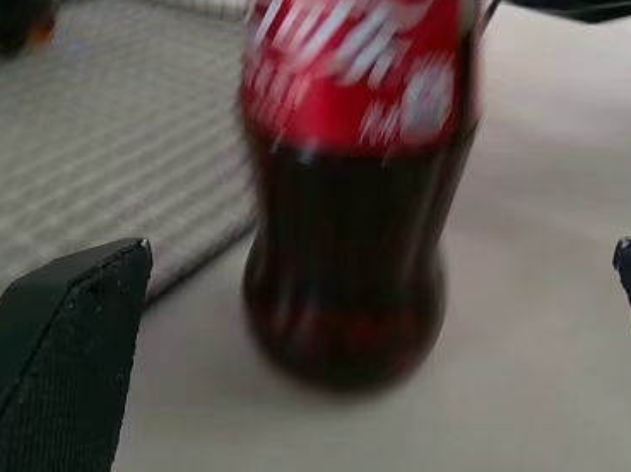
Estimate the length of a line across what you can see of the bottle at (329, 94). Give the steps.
Physical size ≈ 5.4 cm
Edges: (240, 92), (476, 99)
Size in the image = √((476 − 240)² + (99 − 92)²) = 236 px
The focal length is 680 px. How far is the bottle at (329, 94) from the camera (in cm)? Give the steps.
Distance = focal length × physical size ÷ size in the image = 680 × 5.4 ÷ 236 = 15.6 cm
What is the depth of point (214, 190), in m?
0.257
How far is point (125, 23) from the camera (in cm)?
41.8
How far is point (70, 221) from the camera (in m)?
0.237
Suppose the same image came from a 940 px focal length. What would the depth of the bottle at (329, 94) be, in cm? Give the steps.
Distance = focal length × physical size ÷ size in the image = 940 × 5.4 ÷ 236 = 21.5 cm
